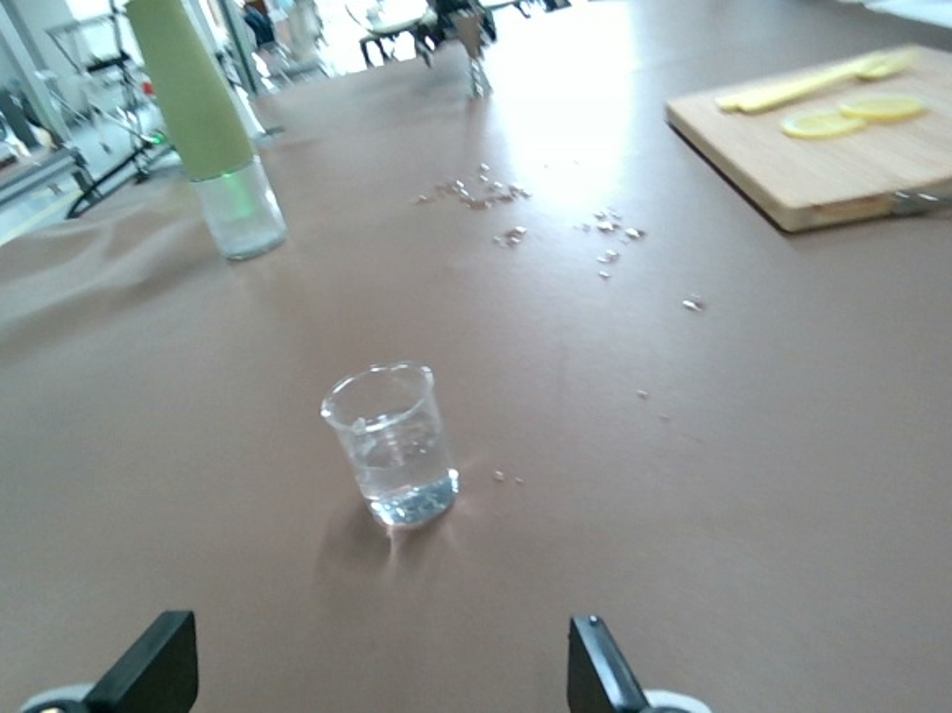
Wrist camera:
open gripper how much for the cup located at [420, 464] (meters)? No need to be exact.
0.04 m
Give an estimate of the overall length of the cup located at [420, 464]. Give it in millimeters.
74 mm
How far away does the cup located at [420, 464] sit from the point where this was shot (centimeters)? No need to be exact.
27 cm
